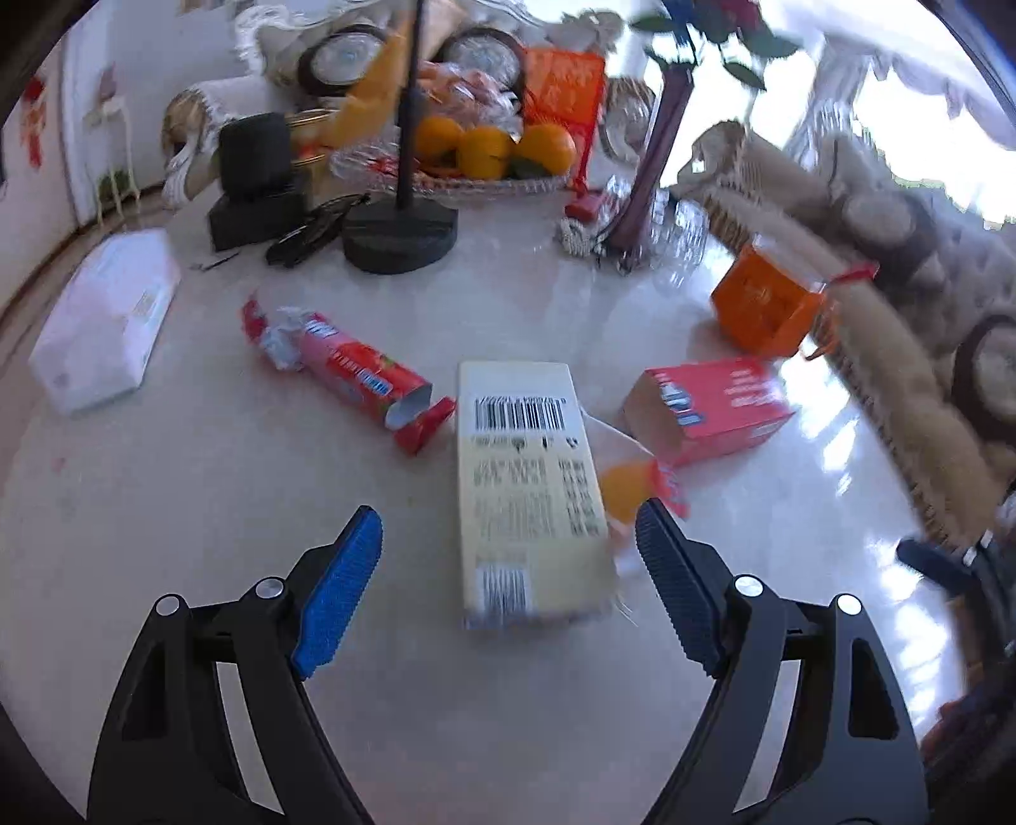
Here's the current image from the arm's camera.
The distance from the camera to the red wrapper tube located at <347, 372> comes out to 0.175m.
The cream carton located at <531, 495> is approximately 0.046m in width.
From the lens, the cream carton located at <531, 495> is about 0.117m away.
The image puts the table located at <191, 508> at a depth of 0.133m.
